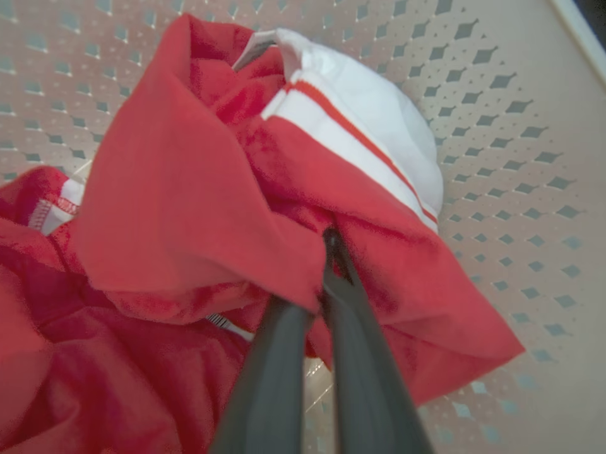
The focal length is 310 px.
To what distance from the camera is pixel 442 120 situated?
0.131 meters

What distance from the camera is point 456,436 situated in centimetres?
11.9

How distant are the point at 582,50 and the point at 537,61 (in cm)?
1.2

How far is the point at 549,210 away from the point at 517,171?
20mm

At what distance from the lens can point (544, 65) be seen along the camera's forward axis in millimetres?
90

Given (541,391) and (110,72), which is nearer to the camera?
(541,391)

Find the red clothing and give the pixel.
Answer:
(200, 208)

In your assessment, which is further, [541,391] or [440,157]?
[440,157]

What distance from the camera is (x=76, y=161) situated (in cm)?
17.1

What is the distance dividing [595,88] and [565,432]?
11.1cm

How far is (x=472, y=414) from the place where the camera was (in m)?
0.120

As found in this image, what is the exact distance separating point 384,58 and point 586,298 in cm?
12.4

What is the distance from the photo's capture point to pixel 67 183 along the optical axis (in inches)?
6.85

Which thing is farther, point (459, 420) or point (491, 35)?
point (459, 420)

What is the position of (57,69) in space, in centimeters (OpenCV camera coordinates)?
(-9.5, -6.1, 12.1)

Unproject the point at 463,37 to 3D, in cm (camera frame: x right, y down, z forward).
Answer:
(5.7, -6.7, 10.2)

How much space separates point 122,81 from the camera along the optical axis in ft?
0.487

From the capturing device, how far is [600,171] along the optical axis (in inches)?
3.70
